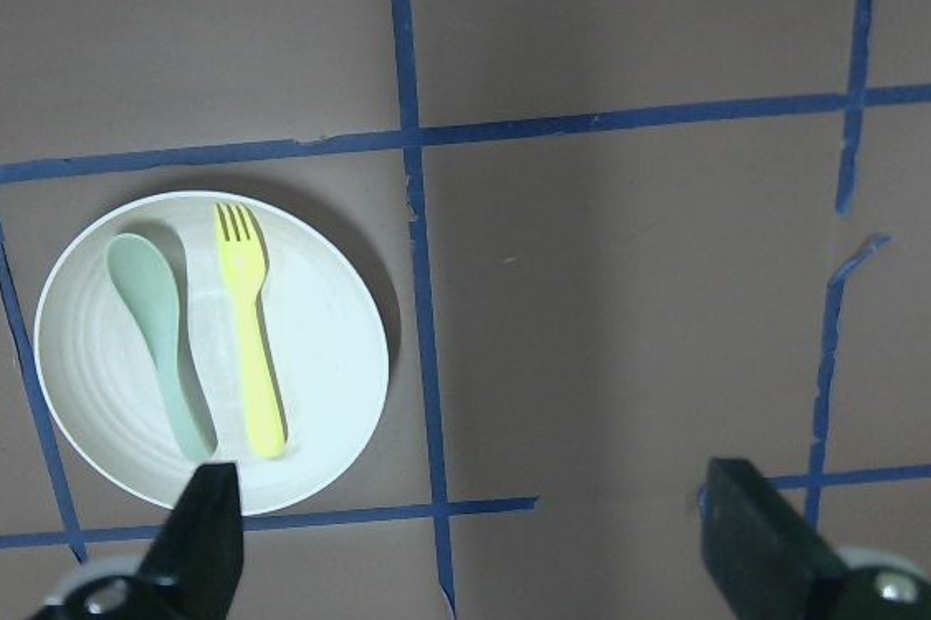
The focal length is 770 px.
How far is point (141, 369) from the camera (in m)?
0.461
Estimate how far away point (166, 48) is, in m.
0.402
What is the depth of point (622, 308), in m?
0.450
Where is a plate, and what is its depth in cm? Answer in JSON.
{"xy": [338, 346], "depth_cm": 45.3}
